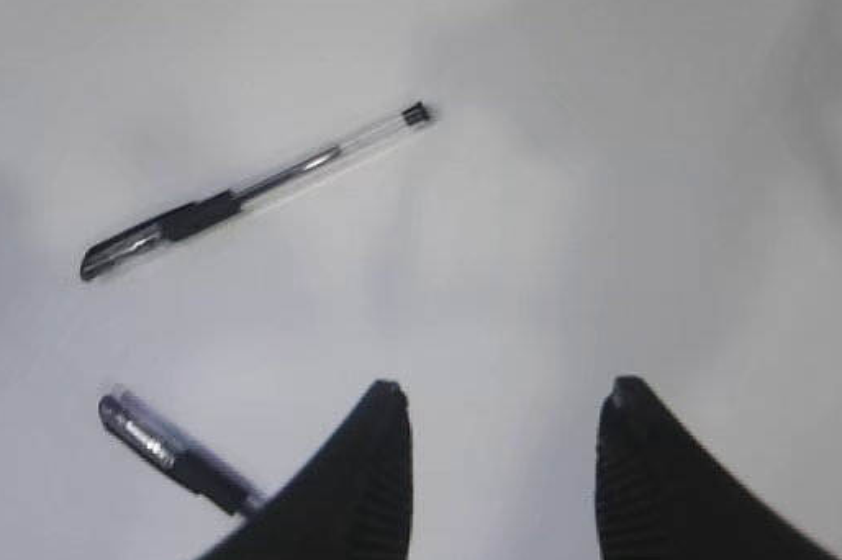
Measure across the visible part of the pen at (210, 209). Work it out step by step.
Real span ≈ 15.0 cm
Edges: (81, 266), (430, 115)
Span in the image = √((430 − 81)² + (266 − 115)²) = 380 px
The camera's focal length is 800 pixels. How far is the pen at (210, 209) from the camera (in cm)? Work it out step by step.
Depth = focal length × real span ÷ span in the image = 800 × 15.0 ÷ 380 = 31.6 cm
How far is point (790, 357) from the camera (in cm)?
28.9
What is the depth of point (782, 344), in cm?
29.0
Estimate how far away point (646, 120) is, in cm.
30.3
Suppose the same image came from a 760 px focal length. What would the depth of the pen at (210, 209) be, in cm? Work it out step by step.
Depth = focal length × real span ÷ span in the image = 760 × 15.0 ÷ 380 = 30.0 cm
